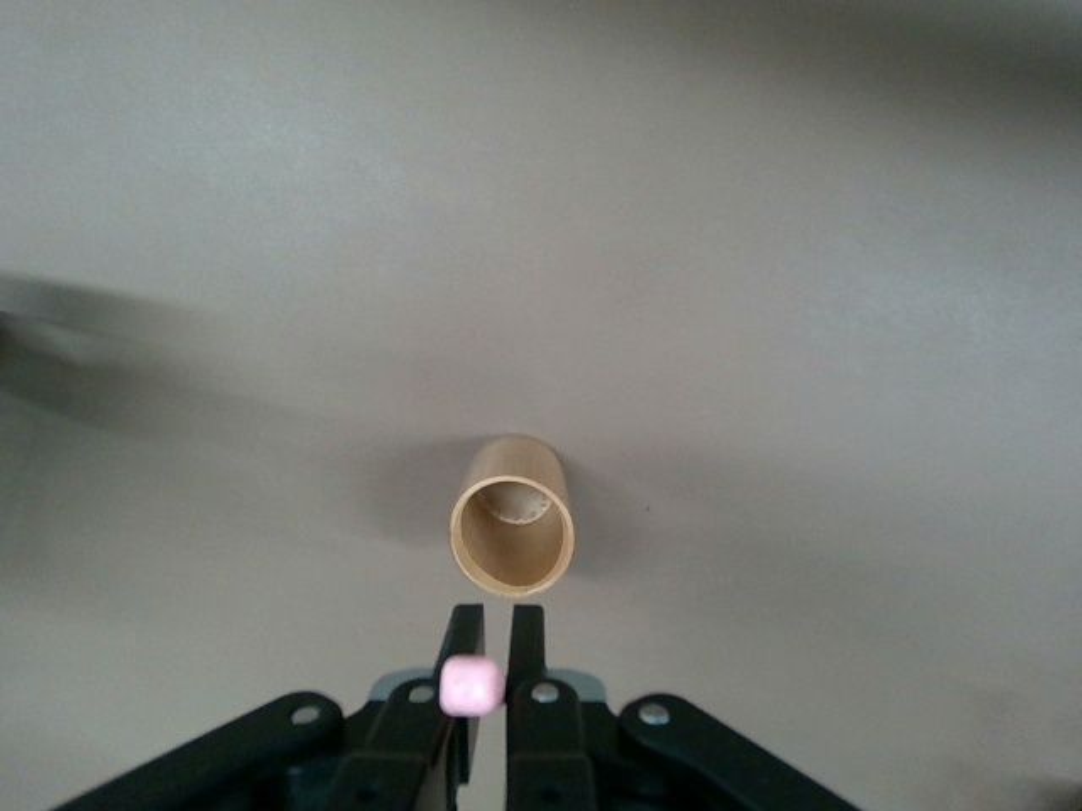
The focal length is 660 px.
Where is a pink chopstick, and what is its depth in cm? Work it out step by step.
Pixel: (469, 686)
Endpoints: (438, 686), (504, 686)
Size in the image = 504 - 438 = 66 px
Physical size: about 1.2 cm
Depth = focal length * physical size / size in the image = 660 * 1.2 / 66 = 12.0 cm
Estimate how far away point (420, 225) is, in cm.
49.4
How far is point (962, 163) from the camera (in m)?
0.491
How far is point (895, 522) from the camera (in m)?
0.542
